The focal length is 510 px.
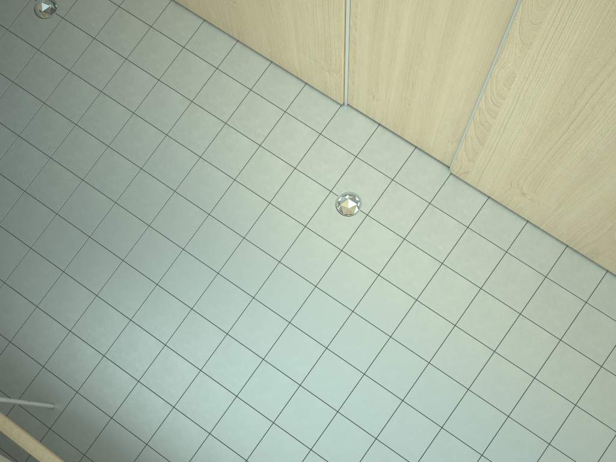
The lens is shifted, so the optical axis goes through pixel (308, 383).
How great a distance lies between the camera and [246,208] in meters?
3.77

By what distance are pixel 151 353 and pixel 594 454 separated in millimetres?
3138

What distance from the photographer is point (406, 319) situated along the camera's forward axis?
3606 millimetres

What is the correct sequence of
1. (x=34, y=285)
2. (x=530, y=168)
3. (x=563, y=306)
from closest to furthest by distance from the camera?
(x=530, y=168) < (x=563, y=306) < (x=34, y=285)

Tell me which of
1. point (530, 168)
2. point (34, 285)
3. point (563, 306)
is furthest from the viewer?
point (34, 285)

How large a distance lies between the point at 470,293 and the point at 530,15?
1666 mm

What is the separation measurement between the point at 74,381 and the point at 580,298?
3.63 m

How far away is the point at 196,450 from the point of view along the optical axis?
11.8 ft

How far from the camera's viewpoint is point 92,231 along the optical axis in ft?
12.5

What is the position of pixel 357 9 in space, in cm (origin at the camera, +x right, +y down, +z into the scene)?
(28, -215, 293)

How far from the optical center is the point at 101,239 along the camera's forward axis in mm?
3805

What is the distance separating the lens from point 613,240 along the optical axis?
3244mm

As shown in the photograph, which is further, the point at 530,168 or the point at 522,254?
the point at 522,254

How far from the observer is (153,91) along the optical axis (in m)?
3.91

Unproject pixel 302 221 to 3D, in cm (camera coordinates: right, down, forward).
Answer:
(-4, -118, 373)

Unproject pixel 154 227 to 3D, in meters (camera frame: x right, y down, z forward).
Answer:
(-1.14, -1.16, 3.79)

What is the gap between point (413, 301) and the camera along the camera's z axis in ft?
11.9

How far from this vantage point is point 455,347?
3.56 metres

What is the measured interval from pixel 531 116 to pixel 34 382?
3.64 metres

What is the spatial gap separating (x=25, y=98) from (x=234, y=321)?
245cm

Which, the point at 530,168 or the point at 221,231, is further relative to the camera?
the point at 221,231

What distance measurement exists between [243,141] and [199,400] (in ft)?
6.45

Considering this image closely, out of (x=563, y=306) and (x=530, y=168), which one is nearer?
(x=530, y=168)
